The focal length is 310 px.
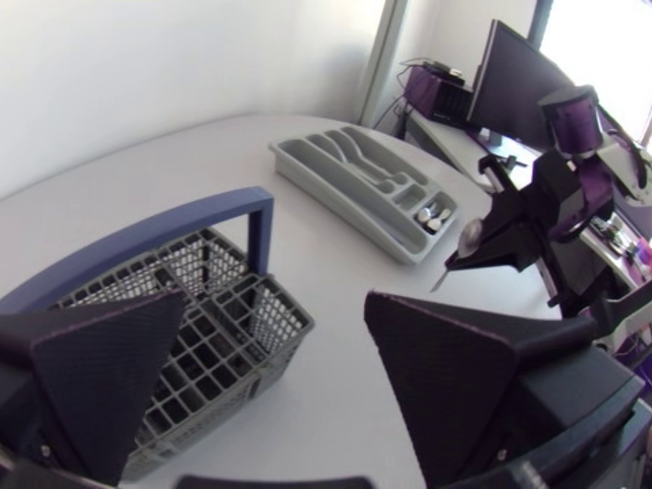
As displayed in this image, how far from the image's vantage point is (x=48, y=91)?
1.074 ft

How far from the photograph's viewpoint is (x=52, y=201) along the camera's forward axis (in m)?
0.375

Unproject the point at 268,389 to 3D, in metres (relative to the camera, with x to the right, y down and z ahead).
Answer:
(-0.057, 0.159, 0.306)

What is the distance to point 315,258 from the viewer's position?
1.530ft

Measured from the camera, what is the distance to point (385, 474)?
26.5 centimetres

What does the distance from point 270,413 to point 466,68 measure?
7.259 ft

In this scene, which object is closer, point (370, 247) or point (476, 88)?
point (370, 247)

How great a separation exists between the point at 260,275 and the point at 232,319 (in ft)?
0.164

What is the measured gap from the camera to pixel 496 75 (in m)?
0.948

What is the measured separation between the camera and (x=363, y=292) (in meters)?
0.444

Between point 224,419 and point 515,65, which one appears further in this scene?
point 515,65

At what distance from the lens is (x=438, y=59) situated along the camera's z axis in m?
1.787

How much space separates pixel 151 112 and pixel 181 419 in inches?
25.43

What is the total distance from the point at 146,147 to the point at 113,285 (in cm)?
48.0

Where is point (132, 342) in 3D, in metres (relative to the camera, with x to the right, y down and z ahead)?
(-0.048, 0.027, 0.065)

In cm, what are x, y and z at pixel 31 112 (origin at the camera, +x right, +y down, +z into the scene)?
(-51.4, -23.2, 31.9)

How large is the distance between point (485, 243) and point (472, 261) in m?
0.020

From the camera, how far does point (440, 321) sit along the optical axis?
7.1 centimetres

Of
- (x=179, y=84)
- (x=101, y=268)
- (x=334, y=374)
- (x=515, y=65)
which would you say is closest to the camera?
(x=101, y=268)

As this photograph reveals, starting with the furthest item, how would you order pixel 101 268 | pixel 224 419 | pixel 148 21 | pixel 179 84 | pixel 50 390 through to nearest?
pixel 179 84, pixel 148 21, pixel 224 419, pixel 101 268, pixel 50 390

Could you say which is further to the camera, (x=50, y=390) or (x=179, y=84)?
(x=179, y=84)

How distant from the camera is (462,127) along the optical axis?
130.1 centimetres

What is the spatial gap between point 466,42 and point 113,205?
2.202 metres
